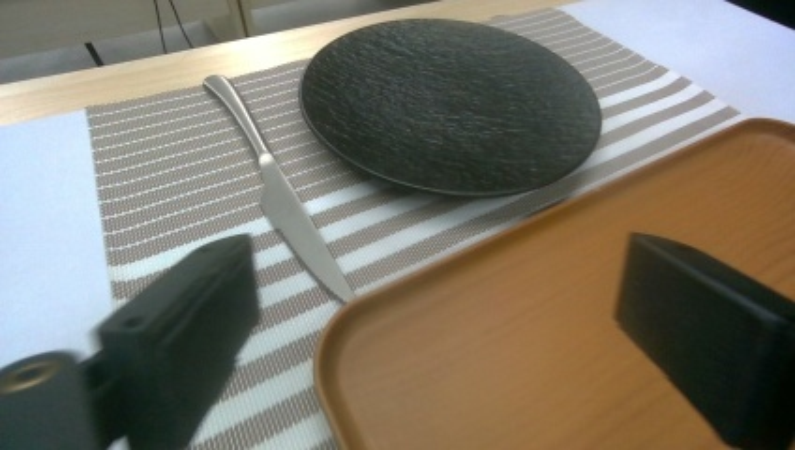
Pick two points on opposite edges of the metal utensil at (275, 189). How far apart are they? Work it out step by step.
Real span ≈ 1.9 cm
Edges: (260, 199), (288, 183)
Span in the image = √((288 - 260)² + (199 - 183)²) = 32 px
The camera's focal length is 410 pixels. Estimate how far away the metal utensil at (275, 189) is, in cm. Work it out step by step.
Depth = focal length · real span / span in the image = 410 · 1.9 / 32 = 24.3 cm
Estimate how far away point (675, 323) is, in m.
0.08
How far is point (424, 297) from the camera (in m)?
0.20
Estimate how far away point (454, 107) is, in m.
0.29
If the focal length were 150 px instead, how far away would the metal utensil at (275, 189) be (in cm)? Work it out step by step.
Depth = focal length · real span / span in the image = 150 · 1.9 / 32 = 8.9 cm
